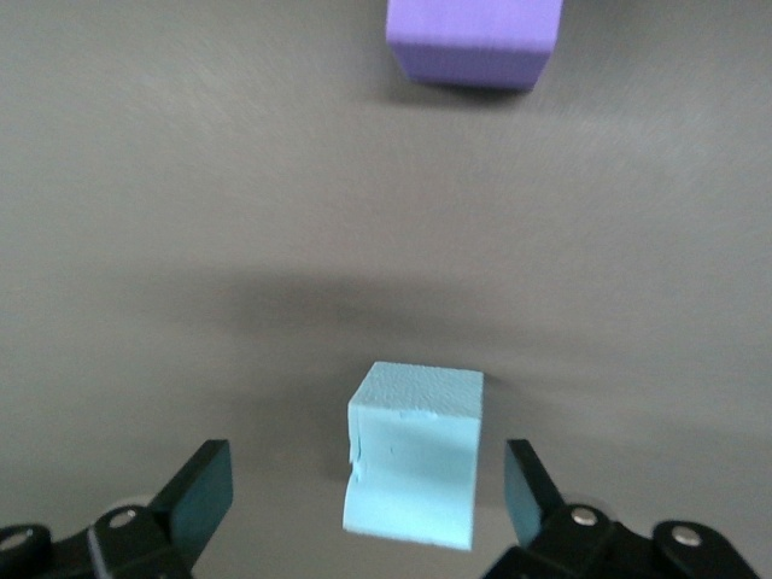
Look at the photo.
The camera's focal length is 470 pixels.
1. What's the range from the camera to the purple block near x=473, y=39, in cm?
The camera is 17.1 cm from the purple block near x=473, y=39.
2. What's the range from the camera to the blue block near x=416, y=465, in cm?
The camera is 19.5 cm from the blue block near x=416, y=465.
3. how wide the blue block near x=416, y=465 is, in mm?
53 mm or so.
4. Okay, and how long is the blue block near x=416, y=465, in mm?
Around 83 mm long.
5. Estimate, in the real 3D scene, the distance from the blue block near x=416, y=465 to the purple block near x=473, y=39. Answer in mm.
It comes to 169 mm.
